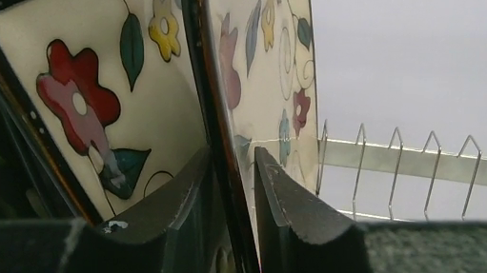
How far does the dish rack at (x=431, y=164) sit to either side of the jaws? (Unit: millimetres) right: 173 millimetres
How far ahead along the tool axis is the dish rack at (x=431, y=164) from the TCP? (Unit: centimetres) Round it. 9 centimetres
